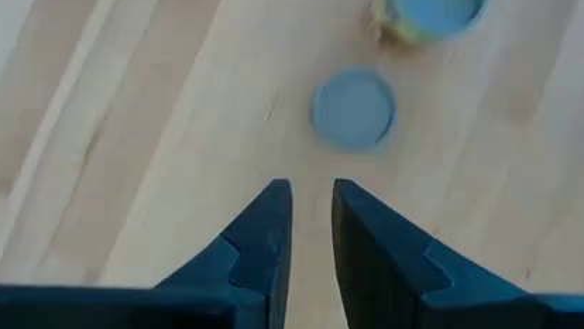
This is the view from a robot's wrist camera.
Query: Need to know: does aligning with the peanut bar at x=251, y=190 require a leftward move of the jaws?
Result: No peanut bar visible
